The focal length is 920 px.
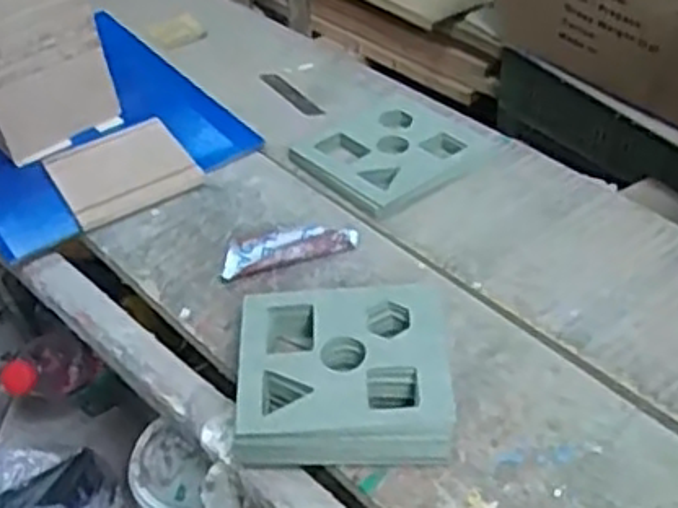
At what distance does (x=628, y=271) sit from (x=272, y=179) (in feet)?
1.011

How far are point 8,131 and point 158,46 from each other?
0.243 metres

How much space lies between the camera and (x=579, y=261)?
2.368 feet

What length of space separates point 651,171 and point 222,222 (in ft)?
2.971

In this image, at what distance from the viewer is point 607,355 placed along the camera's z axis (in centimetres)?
64.3

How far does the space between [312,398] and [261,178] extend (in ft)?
0.933

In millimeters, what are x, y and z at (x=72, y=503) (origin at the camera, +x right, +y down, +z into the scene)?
(-265, 249, 910)

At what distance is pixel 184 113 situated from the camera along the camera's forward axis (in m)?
0.900

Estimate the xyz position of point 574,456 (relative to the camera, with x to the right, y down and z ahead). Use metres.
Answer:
(0.147, 0.127, 0.583)

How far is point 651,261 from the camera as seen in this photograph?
716mm

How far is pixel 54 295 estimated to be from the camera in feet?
2.487

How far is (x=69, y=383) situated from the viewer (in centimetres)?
96.6

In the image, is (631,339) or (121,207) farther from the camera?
(121,207)

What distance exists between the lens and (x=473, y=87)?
1.801 meters

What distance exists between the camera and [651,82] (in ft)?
4.435

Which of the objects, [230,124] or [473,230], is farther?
[230,124]

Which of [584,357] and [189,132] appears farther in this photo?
[189,132]

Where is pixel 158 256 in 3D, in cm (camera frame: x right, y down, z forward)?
(-14.8, 0.2, 75.3)

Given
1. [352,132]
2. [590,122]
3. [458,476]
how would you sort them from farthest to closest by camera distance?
[590,122] > [352,132] > [458,476]

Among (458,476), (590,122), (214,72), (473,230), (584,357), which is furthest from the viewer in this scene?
(590,122)

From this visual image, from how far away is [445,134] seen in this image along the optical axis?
84.5 cm

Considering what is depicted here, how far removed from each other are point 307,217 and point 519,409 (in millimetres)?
255

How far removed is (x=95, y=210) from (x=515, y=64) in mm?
1031
